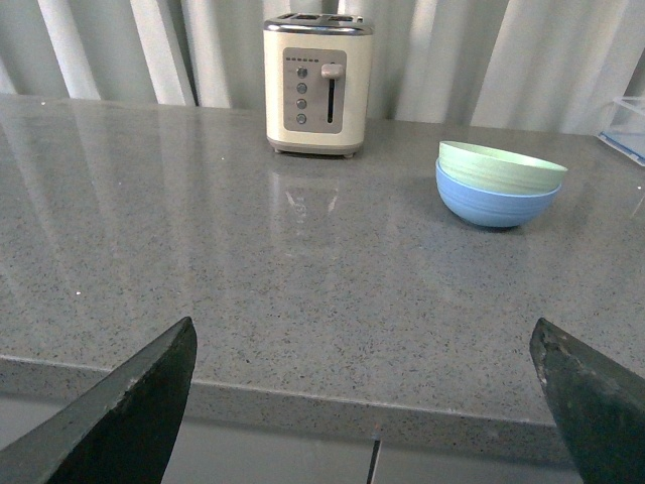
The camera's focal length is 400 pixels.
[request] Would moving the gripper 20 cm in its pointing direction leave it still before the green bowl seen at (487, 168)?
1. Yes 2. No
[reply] 1. Yes
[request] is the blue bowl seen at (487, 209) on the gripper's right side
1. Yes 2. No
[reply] 1. Yes
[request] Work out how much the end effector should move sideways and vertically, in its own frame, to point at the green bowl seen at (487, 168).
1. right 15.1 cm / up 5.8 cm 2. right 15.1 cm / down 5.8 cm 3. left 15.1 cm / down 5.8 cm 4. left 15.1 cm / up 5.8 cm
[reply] 2. right 15.1 cm / down 5.8 cm
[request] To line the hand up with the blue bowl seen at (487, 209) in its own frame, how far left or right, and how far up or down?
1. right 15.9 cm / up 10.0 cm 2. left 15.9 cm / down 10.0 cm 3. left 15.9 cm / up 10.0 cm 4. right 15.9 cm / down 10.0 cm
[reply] 4. right 15.9 cm / down 10.0 cm
